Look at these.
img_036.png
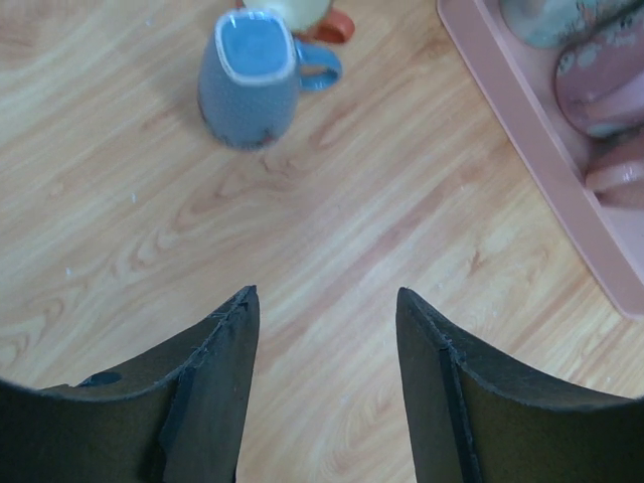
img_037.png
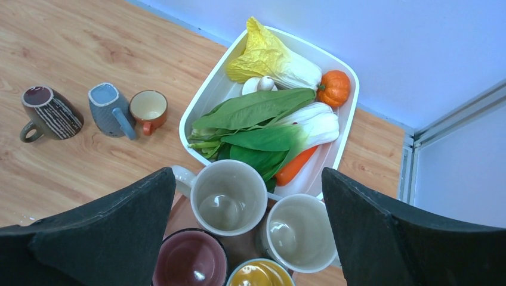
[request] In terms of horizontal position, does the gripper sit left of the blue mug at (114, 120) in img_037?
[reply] No
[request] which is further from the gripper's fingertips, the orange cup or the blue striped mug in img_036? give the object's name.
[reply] The orange cup
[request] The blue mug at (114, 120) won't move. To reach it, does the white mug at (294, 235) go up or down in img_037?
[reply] Up
